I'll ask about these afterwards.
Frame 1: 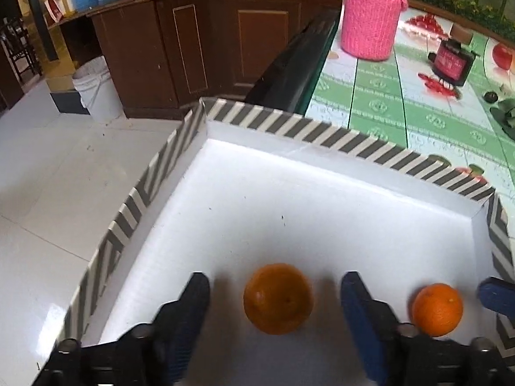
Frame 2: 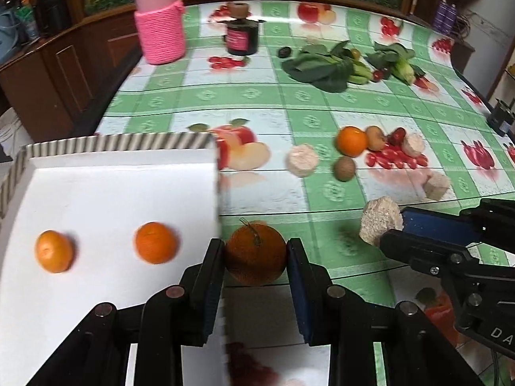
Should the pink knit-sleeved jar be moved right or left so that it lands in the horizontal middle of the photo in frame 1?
Left
